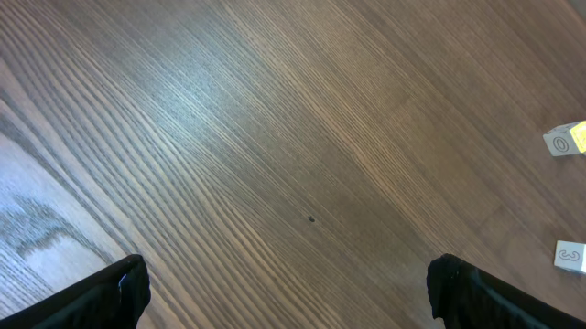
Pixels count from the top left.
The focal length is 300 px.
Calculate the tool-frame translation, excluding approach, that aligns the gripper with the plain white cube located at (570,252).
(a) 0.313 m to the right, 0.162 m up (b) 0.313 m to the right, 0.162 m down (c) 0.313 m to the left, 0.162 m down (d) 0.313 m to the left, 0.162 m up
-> b
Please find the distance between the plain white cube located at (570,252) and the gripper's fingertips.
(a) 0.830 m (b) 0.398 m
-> b
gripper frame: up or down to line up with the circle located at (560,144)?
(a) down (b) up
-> a
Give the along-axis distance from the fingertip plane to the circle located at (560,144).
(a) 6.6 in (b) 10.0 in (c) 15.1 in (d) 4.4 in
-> b
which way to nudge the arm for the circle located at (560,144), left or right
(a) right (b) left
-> a
